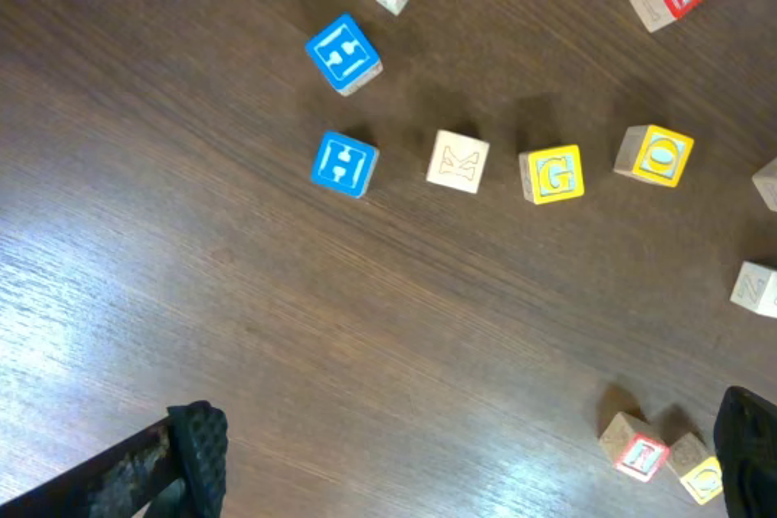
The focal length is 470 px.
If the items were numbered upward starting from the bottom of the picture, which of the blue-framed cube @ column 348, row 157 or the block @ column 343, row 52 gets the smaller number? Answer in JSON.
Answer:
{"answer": "the blue-framed cube"}
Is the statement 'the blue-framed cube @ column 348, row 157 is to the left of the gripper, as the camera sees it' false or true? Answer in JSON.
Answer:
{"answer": "true"}
